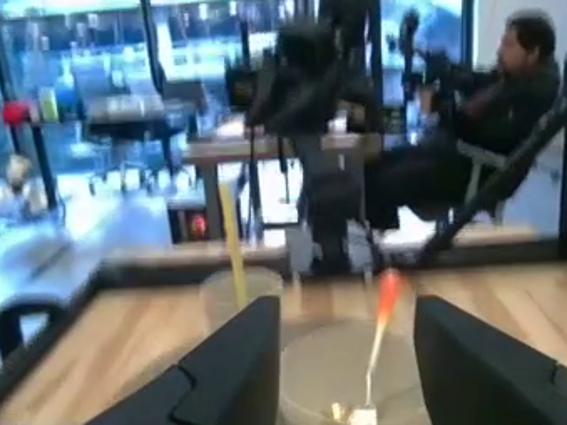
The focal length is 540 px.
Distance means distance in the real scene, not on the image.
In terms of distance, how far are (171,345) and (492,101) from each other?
194.4 centimetres

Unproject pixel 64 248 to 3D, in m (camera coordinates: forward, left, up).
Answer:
(3.806, 1.522, -0.253)

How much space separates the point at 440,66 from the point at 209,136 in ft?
3.394

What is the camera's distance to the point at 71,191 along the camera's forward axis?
4.878 metres

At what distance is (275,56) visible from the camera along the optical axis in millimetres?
613

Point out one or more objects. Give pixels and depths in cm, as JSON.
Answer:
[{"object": "seated person", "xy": [497, 107], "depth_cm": 221.7}]

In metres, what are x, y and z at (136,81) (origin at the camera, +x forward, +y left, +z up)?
(4.579, 1.221, 1.090)

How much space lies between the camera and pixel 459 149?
7.538 ft

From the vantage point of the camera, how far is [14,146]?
4650 mm

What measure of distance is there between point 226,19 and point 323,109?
4118 mm

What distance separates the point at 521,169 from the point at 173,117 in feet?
12.713

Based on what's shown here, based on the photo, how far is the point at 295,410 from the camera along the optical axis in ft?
1.356

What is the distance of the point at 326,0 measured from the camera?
62.5 centimetres

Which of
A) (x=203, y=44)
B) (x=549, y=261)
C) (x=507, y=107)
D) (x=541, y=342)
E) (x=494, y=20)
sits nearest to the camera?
(x=541, y=342)

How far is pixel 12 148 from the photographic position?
4676mm

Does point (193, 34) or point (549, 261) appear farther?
point (193, 34)

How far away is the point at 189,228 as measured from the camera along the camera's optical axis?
2.863 metres

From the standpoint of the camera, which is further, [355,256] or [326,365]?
[355,256]
